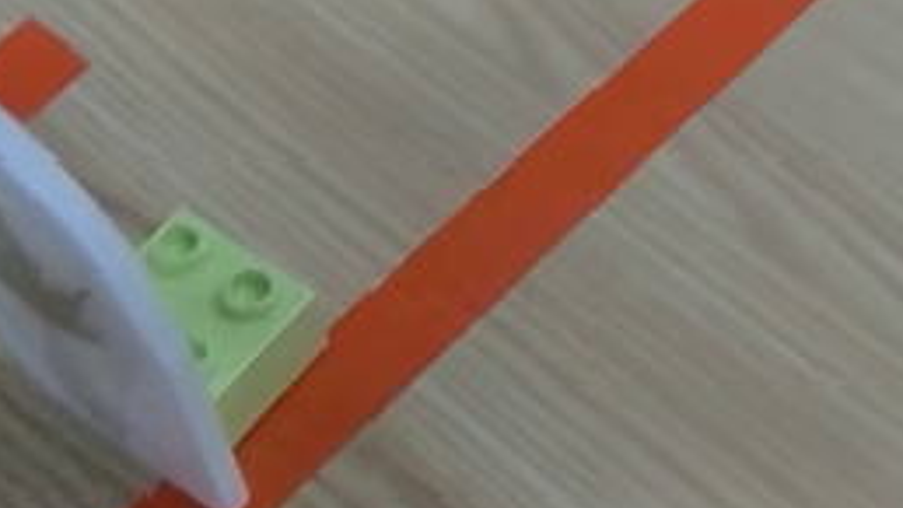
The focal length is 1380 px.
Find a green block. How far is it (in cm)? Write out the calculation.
Position in the image: (257, 327)
Opposite edges: (201, 221), (282, 387)
Size in pixels = √((282 − 201)² + (387 − 221)²) = 185 px
Real size ≈ 3.5 cm
Distance from the camera = focal length × real size / size in pixels = 1380 × 3.5 / 185 = 26.1 cm
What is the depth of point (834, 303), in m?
0.265
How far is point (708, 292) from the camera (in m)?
0.266
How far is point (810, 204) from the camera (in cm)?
27.6
